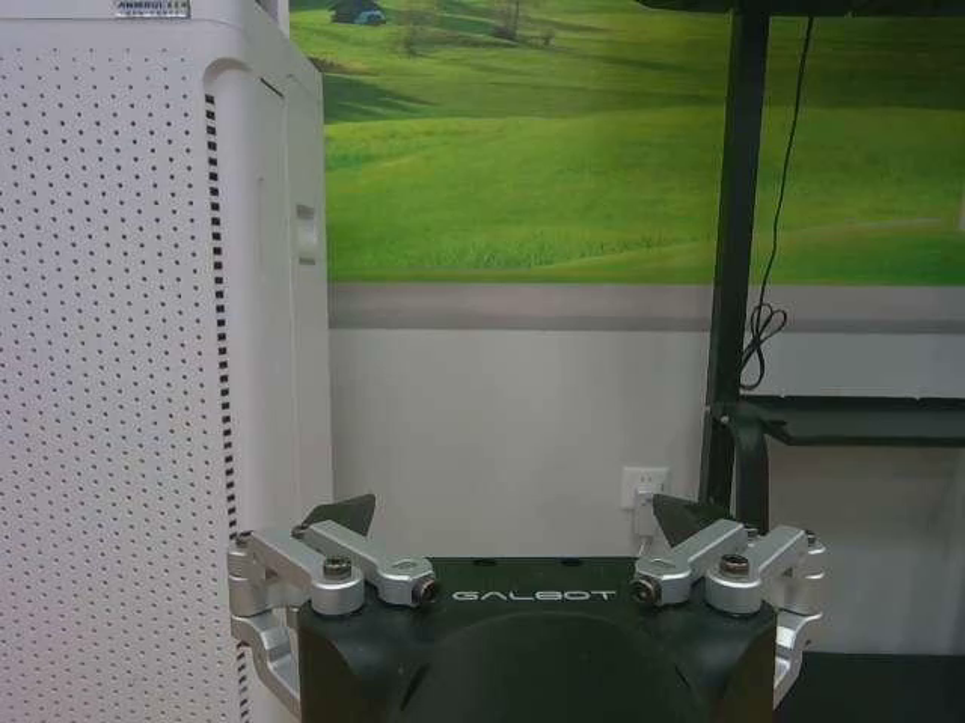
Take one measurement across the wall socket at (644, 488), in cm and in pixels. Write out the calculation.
True size ≈ 7.9 cm
Opposite edges: (621, 488), (665, 488)
Size in the image = 665 − 621 = 44 px
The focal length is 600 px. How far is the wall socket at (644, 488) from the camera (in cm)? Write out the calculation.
Distance from the camera = focal length × true size ÷ size in the image = 600 × 7.9 ÷ 44 = 107.7 cm
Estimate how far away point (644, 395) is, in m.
1.085
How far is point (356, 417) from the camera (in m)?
1.122
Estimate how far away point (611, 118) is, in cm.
100.7
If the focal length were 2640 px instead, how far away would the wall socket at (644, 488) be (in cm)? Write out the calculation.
Distance from the camera = focal length × true size ÷ size in the image = 2640 × 7.9 ÷ 44 = 474.0 cm
